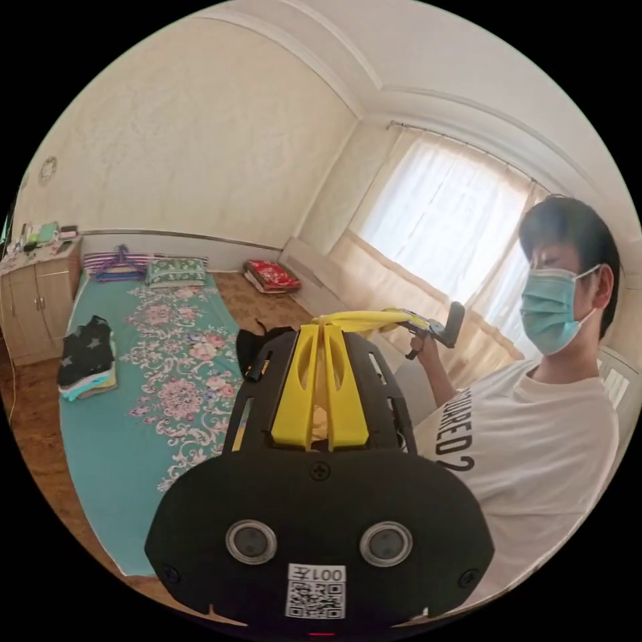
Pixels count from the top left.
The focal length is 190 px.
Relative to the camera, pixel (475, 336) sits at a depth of 1.44 metres.
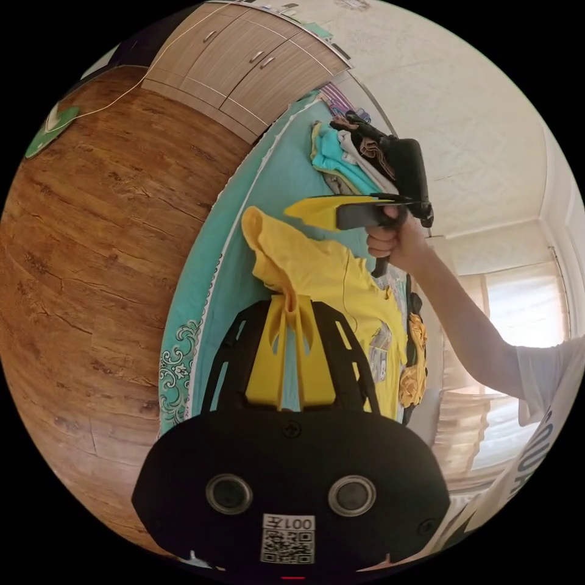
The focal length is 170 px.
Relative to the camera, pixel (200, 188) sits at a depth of 0.76 metres.
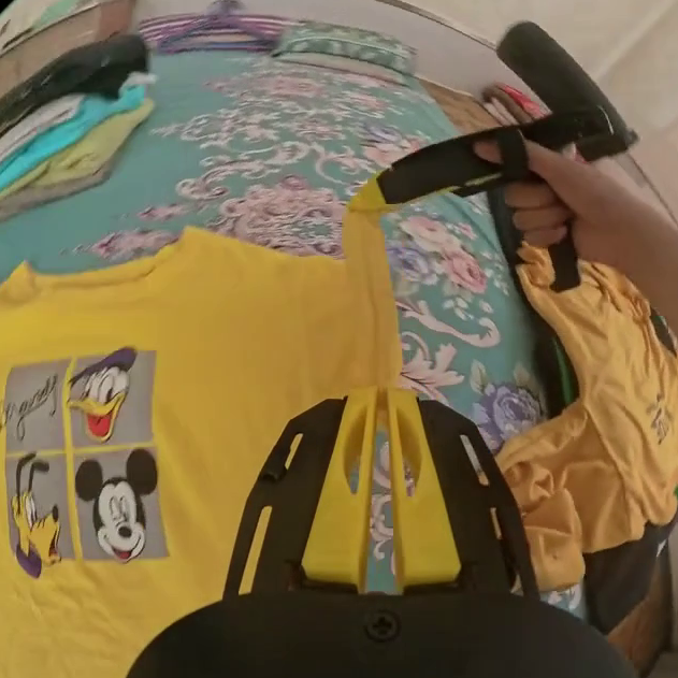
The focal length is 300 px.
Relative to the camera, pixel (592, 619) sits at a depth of 0.18 metres.
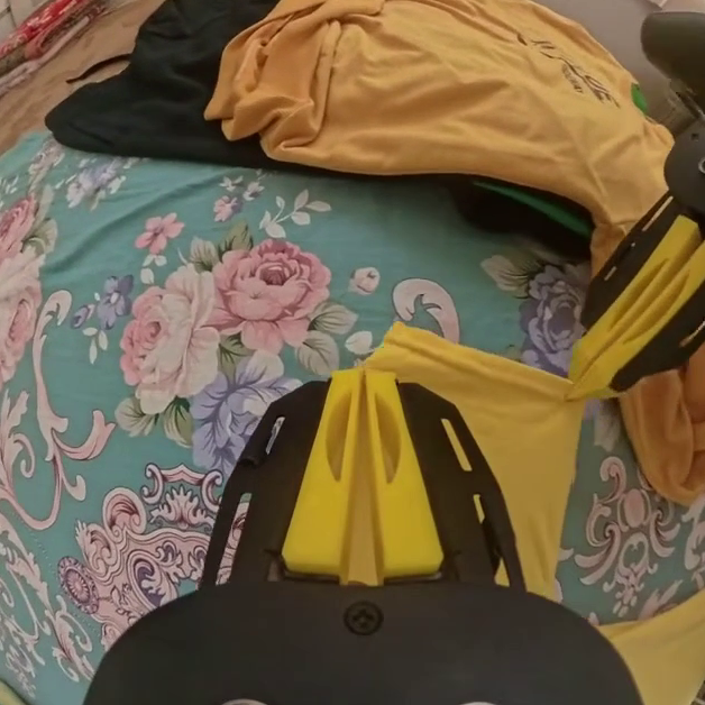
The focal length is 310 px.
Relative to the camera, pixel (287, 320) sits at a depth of 0.22 metres.
